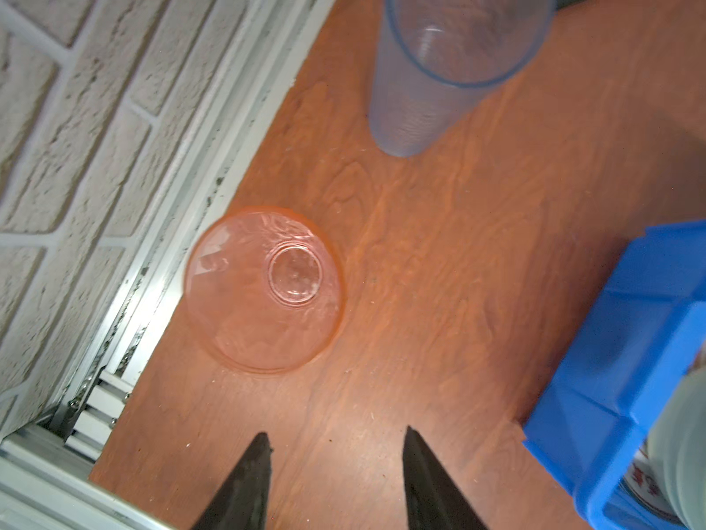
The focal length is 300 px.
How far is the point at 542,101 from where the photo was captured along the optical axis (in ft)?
0.995

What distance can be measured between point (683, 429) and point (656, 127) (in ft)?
0.850

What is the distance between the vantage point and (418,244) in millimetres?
299

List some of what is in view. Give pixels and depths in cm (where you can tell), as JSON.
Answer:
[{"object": "bluish tumbler", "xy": [426, 92], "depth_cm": 16.6}, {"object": "pink tumbler", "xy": [263, 289]}]

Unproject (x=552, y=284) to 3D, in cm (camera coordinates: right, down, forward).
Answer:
(20.0, 1.9, 31.0)

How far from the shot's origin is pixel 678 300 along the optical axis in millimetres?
228

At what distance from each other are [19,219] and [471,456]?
1.385ft

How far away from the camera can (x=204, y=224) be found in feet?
0.968

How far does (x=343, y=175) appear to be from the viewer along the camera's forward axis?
0.291m

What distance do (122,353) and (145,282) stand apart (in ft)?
0.239

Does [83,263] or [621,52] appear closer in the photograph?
[83,263]

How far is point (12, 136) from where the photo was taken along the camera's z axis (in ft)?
0.525

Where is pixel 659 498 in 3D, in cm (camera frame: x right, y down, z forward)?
(27.7, 19.8, 27.6)

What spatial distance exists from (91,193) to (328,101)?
0.214 metres

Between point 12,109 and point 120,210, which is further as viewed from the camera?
point 120,210

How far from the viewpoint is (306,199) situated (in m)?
0.289

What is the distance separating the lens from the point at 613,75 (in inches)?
12.11

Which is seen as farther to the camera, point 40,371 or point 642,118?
point 642,118
